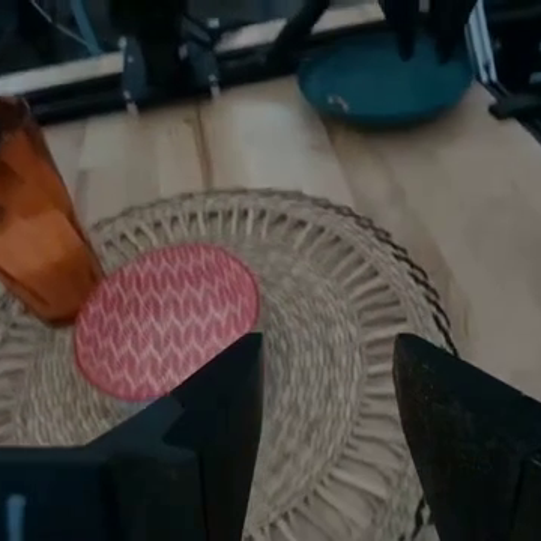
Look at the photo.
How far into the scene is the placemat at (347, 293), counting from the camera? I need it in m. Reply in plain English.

Looks like 0.379m.

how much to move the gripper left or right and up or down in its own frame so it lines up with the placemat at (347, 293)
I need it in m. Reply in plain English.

Move 0.031m right and 0.087m down.

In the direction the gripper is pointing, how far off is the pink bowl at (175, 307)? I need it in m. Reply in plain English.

Estimated 0.193m.

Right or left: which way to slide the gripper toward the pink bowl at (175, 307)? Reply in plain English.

Left.

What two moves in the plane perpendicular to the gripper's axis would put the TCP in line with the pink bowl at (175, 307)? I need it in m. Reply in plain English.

You'd move 0.088m left and 0.072m down.

